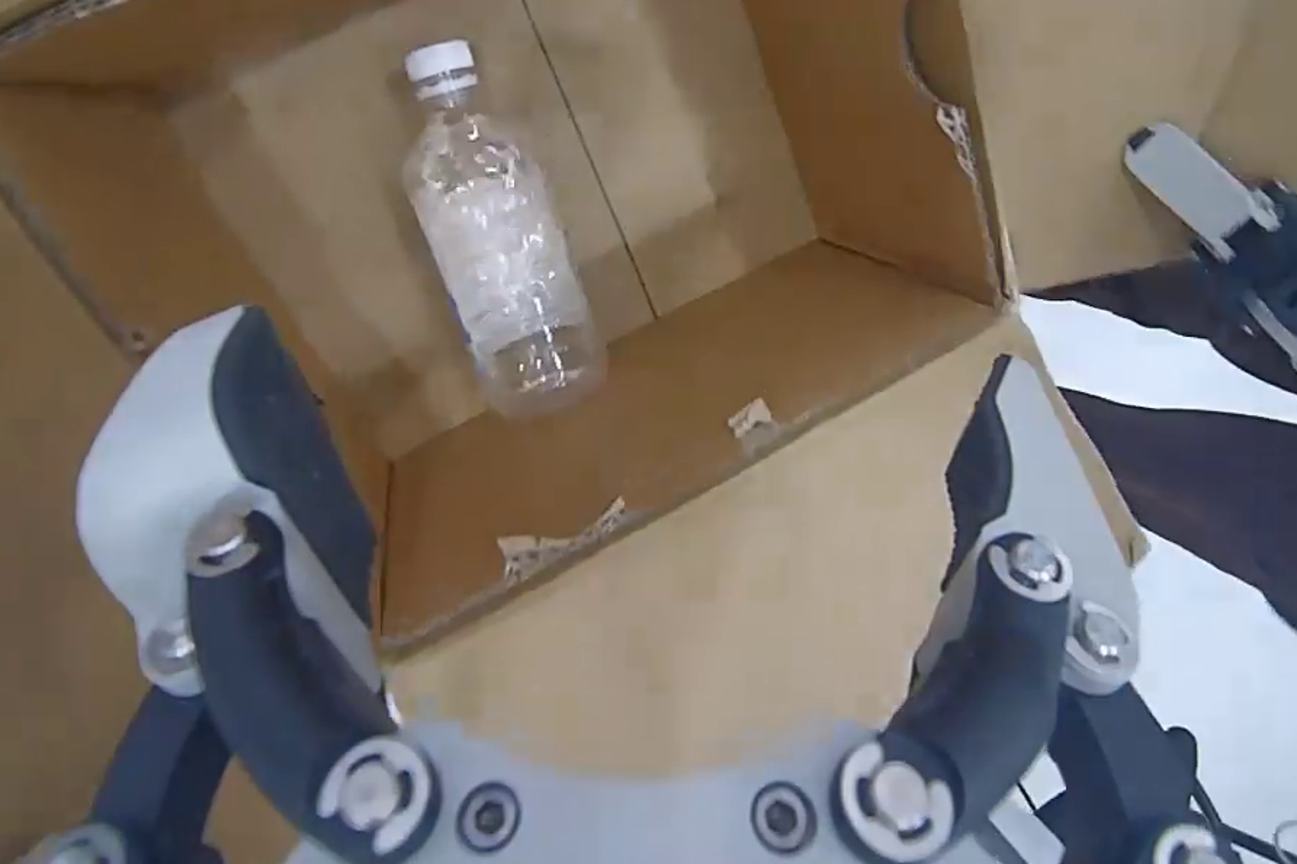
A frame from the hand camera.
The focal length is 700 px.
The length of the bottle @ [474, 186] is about 18cm.
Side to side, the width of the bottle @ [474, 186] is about 6cm.
